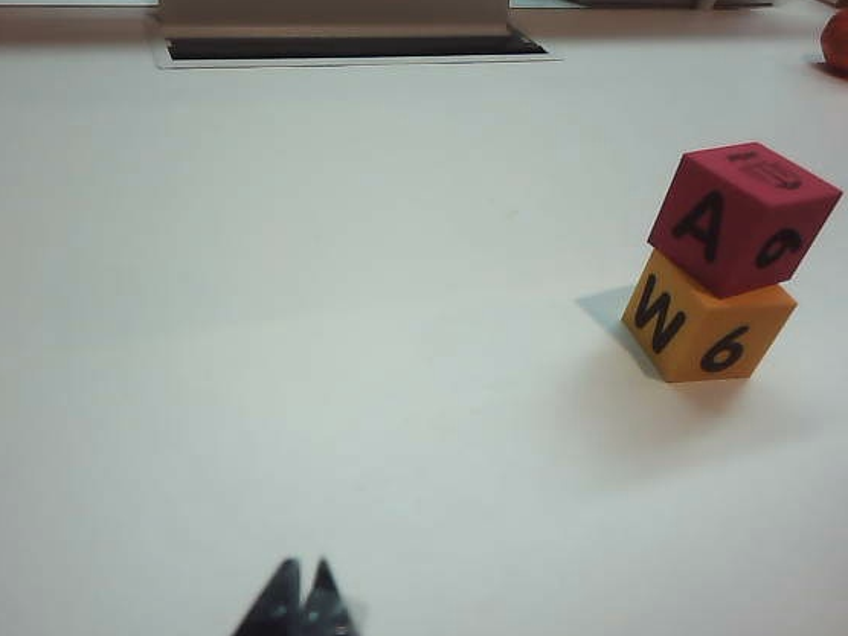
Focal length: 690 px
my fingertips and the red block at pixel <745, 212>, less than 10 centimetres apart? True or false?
false
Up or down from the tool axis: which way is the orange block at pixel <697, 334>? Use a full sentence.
In gripper coordinates, pointing straight at the orange block at pixel <697, 334> requires the gripper to move down.
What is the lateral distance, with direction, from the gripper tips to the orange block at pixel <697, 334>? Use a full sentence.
The lateral shift required before the jaws line up with the orange block at pixel <697, 334> is 16.0 centimetres right.
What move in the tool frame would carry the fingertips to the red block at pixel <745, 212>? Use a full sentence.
The TCP reaches the red block at pixel <745, 212> after a tool-frame translation of 16.8 centimetres right, 3.0 centimetres down and 22.1 centimetres forward.
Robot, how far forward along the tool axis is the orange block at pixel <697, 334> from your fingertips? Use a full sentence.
The forward offset of the orange block at pixel <697, 334> from the gripper's fingertips along the approach axis is 21.8 centimetres.
